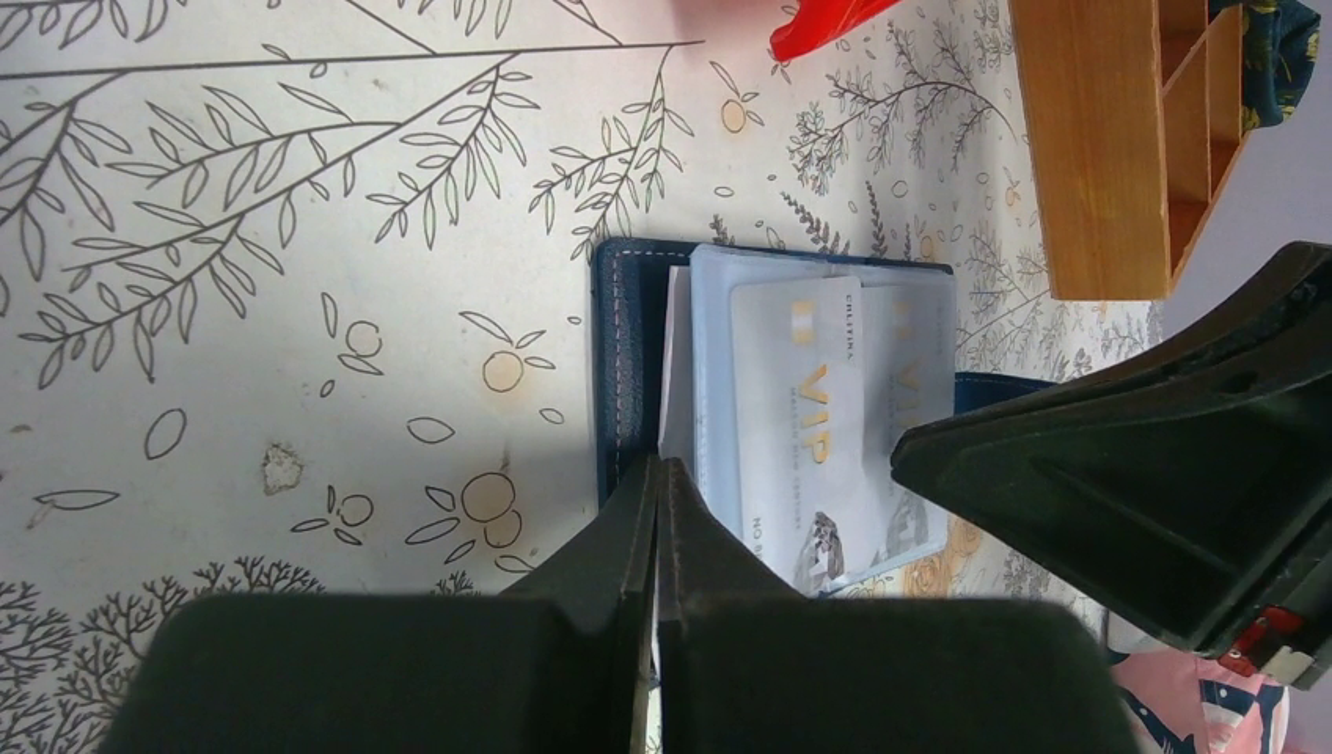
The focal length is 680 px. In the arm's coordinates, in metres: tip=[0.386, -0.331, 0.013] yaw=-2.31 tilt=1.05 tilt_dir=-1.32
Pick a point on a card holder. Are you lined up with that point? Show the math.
Card holder: pixel (635, 259)
Going straight down, the gripper lands at: (638, 464)
Offset right in the picture ≈ -0.004 m
Offset up in the picture ≈ 0.045 m
Picture right, in the arm's axes = (cos(yaw), sin(yaw)) = (cos(-2.31), sin(-2.31)) = (-0.674, -0.739)
Picture up, in the arm's axes = (-sin(yaw), cos(yaw)) = (0.739, -0.674)
Move = offset right · picture right + offset up · picture up = -0.004 · (-0.674, -0.739) + 0.045 · (0.739, -0.674) = (0.036, -0.027) m
Goal = tip + move = (0.386, -0.331) + (0.036, -0.027) = (0.422, -0.358) m
Length of the move = √(0.036² + (-0.027)²) = 0.045 m
Lined up (within 0.02 m)? 0.045 ≥ 0.02, so no
